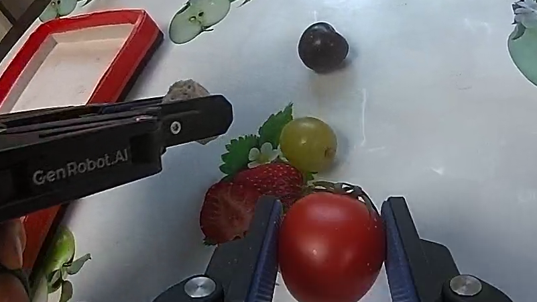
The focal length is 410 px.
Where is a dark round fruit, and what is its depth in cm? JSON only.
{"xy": [323, 50], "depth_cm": 22.9}
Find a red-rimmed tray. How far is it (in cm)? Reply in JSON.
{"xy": [96, 54], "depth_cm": 34.3}
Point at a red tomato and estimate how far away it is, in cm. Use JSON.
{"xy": [330, 244], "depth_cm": 10.3}
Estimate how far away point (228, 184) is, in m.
0.21
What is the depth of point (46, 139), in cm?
9.0
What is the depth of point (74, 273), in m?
0.20
